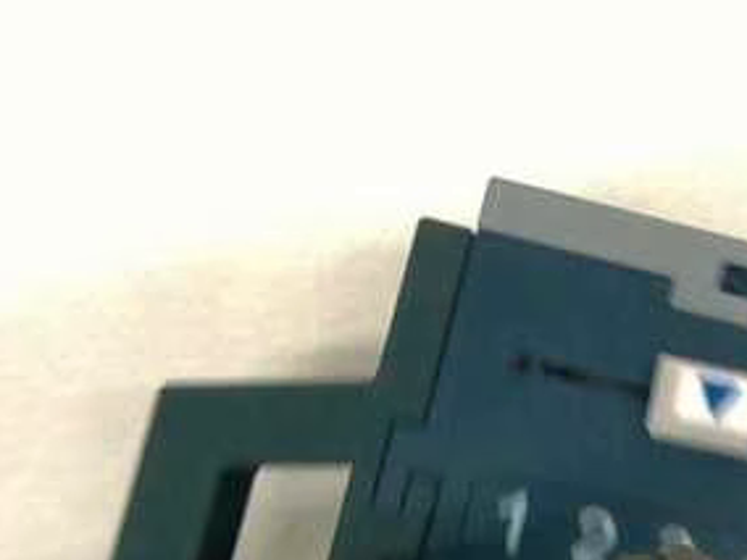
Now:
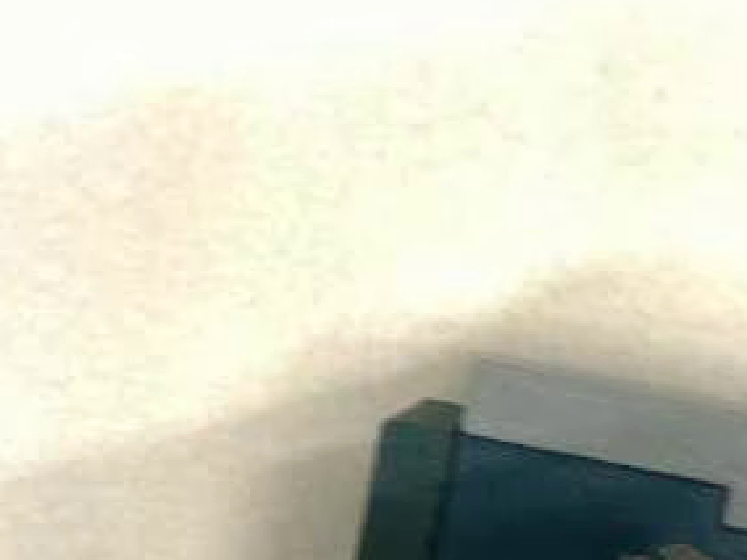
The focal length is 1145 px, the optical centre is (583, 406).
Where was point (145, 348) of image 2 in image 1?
[212, 248]
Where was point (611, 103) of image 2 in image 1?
[598, 72]
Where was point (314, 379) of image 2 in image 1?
[348, 279]
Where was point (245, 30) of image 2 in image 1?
[310, 3]
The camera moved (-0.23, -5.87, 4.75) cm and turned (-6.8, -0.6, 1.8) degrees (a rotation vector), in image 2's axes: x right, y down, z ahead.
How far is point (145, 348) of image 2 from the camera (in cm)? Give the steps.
Same point in image 1: (212, 248)
Lens distortion: small
With the camera's turn undone = (212, 248) rotated by (6.8, 0.6, -1.8) degrees = (210, 119)
Shift in y = 119 - 348 = -229 px
Pixels from centre = 119 - 406 = -287 px
Depth = (focal length · move down - pixels from centre · move ahead) / shift = (1145 · (-5.87) - (-287) · 4.75) / (-229) = (-6721.15 - (-1363.25)) / (-229) = -5357.9 / (-229) = 23.4 cm
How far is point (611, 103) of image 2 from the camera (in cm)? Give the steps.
Same point in image 1: (598, 72)
Lens distortion: small
With the camera's turn undone = (598, 72) rotated by (6.8, 0.6, -1.8) degrees = (598, -82)
Shift in y = -82 - 103 = -185 px
Pixels from centre = -82 - 406 = -488 px
Depth = (focal length · move down - pixels from centre · move ahead) / shift = (1145 · (-5.87) - (-488) · 4.75) / (-185) = (-6721.15 - (-2318)) / (-185) = -4403.15 / (-185) = 23.8 cm
